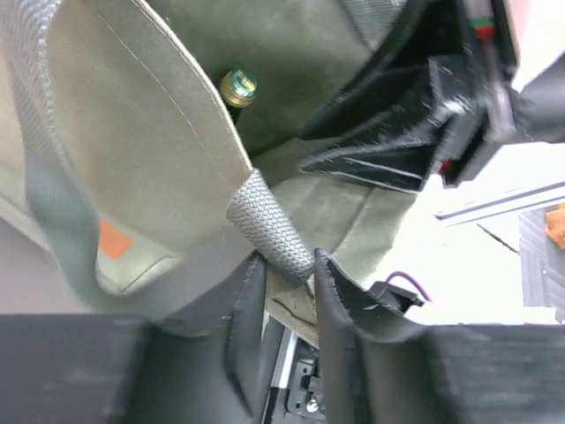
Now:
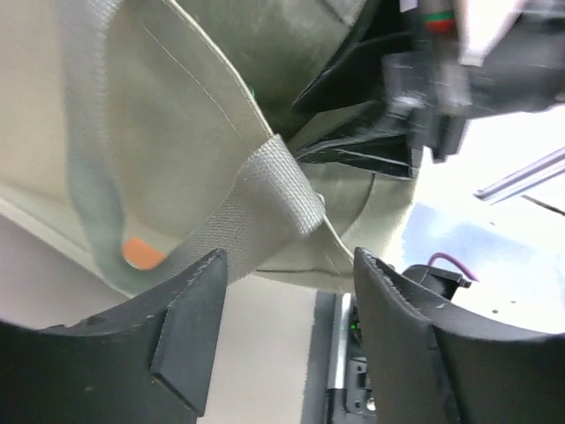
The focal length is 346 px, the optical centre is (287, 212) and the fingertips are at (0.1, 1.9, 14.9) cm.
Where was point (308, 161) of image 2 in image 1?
[311, 169]
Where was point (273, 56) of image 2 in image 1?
[283, 57]
